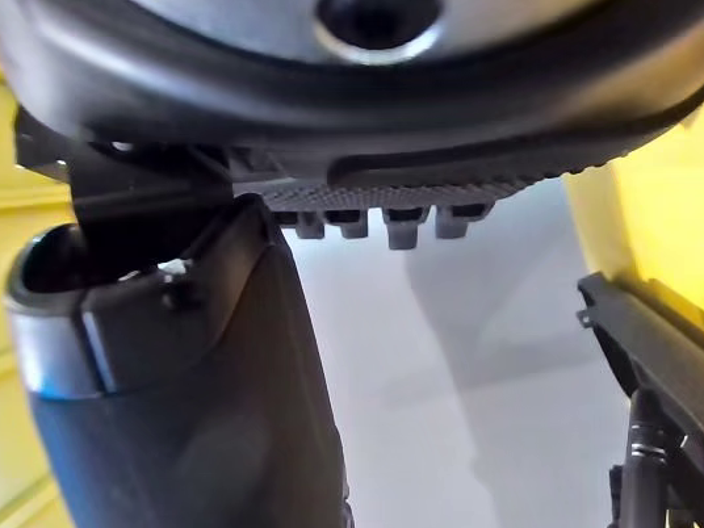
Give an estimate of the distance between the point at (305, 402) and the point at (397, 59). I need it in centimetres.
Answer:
5.8 centimetres.
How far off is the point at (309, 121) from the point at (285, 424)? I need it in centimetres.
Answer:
4.9 centimetres.
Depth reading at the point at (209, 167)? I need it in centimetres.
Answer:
6.2 centimetres.
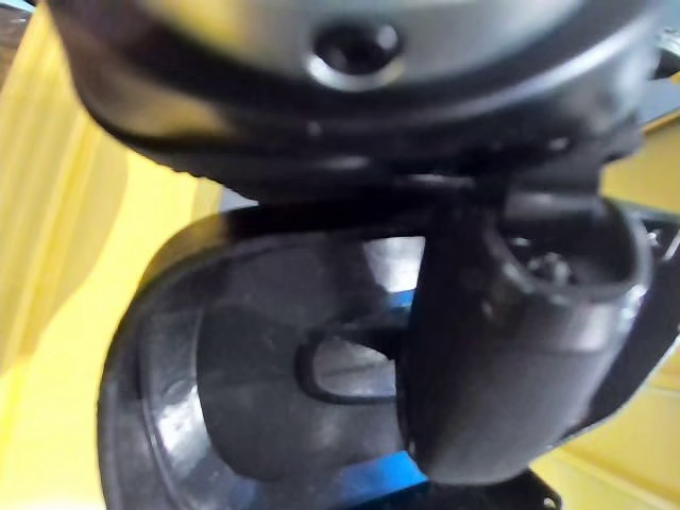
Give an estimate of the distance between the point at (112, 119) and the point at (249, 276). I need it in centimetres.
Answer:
5.0 centimetres.
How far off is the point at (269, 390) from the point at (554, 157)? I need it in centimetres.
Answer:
10.4 centimetres.
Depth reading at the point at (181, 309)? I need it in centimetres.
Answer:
8.8 centimetres.
